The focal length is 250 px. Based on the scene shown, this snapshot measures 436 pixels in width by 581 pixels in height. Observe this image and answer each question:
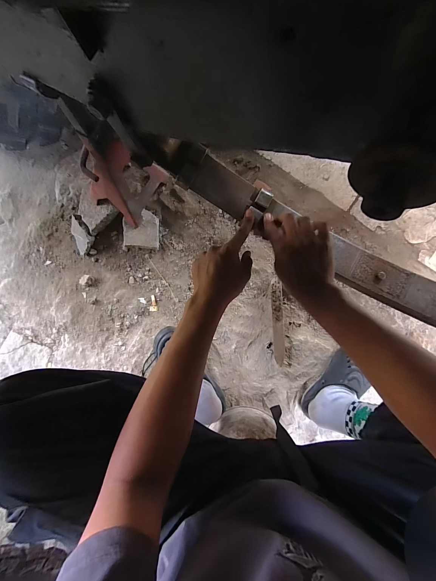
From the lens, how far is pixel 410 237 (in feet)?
2.281

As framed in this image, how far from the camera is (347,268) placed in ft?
1.487

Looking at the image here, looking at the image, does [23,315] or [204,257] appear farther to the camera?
[23,315]

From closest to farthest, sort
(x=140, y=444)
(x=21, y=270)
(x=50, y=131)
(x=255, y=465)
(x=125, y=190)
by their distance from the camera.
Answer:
(x=140, y=444) → (x=255, y=465) → (x=125, y=190) → (x=50, y=131) → (x=21, y=270)

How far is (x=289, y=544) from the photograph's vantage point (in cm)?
25.2

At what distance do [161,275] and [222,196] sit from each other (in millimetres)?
355

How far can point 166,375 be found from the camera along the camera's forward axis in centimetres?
32.3

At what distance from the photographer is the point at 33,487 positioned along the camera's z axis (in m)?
0.279

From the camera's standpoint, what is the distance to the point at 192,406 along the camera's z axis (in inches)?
13.23

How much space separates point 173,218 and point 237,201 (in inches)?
12.57

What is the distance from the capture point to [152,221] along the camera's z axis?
0.701m

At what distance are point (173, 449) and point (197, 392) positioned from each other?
0.071 metres

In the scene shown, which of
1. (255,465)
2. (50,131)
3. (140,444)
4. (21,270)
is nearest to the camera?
(140,444)

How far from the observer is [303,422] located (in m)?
0.677

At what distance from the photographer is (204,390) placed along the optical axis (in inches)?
22.92

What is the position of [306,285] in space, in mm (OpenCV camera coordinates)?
(133, -8, 378)

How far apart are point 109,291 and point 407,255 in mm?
849

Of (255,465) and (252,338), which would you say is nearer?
(255,465)

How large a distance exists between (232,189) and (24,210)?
0.710 m

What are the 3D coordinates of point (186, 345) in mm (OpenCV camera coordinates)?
(-43, 75, 341)

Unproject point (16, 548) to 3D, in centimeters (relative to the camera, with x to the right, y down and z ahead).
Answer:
(-45.0, 57.5, 55.7)

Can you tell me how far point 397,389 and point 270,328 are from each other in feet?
1.302

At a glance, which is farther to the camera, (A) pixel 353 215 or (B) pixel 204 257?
(A) pixel 353 215
